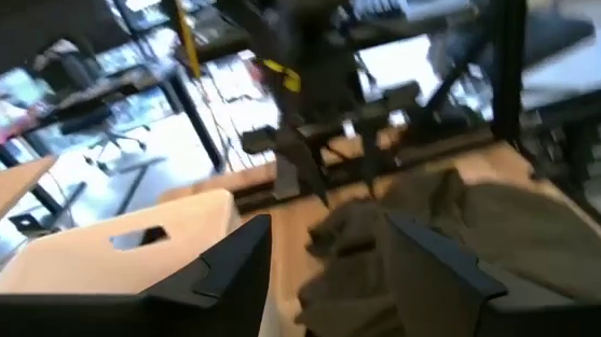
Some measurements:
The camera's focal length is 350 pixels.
### Is it the point at [138, 272] or the point at [24, 180] that's closer to the camera? Tell me briefly.
Closer: the point at [138, 272]

### What's the length of the vector from the point at [395, 164] to the point at [115, 136]? Tell me briefly.
Approximately 127.7 inches.

### Can you estimate how far the point at [24, 180] is from the point at [52, 197]? Tell me briefly.
The distance is about 67.4 inches.

### From the camera's point of view, how much farther is the point at [115, 136] than the point at [448, 230]? Tell me briefly.
About 110.4 inches.

### Along the optical axis, what's the offset from the point at [395, 164] to the point at [71, 188]? Tell me briefly.
Around 87.8 inches deeper.

### Let me check the distance from the point at [448, 230] to the point at [71, 188]. Tell me briefly.
It's about 129.1 inches.

### Can you tell how far the point at [52, 197] is from the camera? Tell me briefly.
About 102.4 inches.

